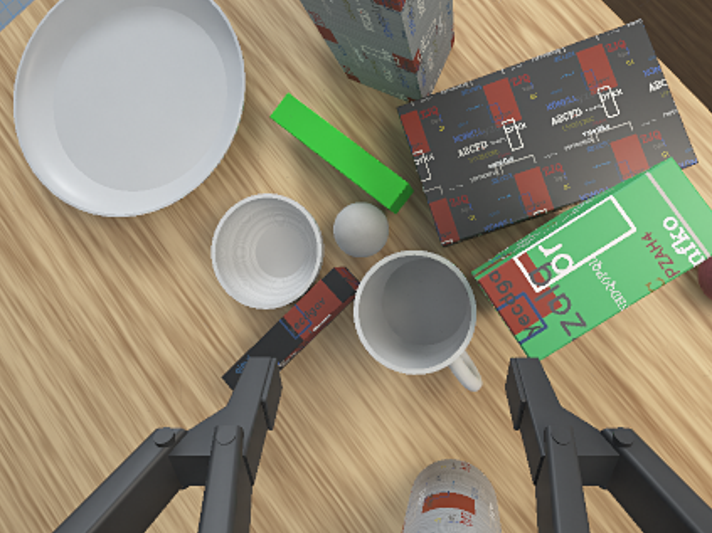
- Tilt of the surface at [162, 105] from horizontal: 0 degrees
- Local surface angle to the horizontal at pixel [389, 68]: 90 degrees
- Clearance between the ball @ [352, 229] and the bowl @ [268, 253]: 0.009 meters
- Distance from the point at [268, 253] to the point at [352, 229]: 0.091 meters
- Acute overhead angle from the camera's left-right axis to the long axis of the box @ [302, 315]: 44 degrees
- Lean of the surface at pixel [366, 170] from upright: 90 degrees
